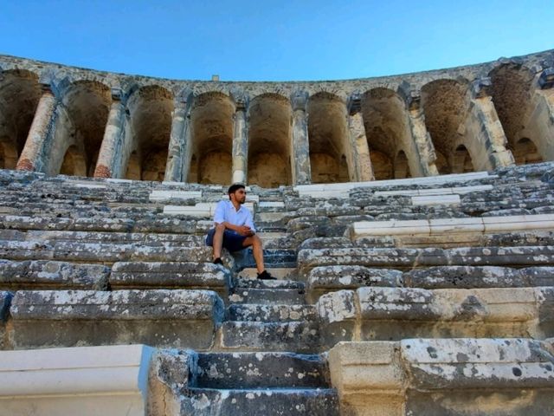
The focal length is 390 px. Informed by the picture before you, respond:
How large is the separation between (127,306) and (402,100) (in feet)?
49.5

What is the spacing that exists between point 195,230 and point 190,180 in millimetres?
13829

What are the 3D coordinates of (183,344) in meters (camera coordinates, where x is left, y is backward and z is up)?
(0.55, -2.28, -0.80)

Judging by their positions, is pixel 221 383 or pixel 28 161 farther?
pixel 28 161

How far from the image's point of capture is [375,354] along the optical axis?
1.75 meters

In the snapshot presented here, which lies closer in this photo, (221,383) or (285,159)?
(221,383)

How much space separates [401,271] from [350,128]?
1251 centimetres

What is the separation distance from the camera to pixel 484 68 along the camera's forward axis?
48.1ft

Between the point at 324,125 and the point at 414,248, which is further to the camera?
the point at 324,125

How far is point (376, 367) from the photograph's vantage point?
67.8 inches

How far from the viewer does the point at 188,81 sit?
51.4 feet

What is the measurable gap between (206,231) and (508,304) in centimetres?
309

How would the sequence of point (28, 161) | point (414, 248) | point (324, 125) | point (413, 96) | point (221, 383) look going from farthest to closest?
point (324, 125) → point (413, 96) → point (28, 161) → point (414, 248) → point (221, 383)

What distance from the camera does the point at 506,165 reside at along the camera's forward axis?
12.4 m

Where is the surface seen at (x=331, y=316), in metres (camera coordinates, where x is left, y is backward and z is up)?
(-0.33, -2.31, -0.65)

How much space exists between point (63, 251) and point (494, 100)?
663 inches

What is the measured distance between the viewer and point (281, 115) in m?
16.7

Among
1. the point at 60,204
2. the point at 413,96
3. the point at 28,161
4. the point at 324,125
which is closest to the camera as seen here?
the point at 60,204

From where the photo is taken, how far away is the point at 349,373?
1.71m

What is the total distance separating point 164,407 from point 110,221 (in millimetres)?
3305

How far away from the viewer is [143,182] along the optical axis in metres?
9.68

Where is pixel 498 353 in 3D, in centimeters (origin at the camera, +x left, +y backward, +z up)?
(-101, -177, -66)

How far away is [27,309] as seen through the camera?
2283 mm
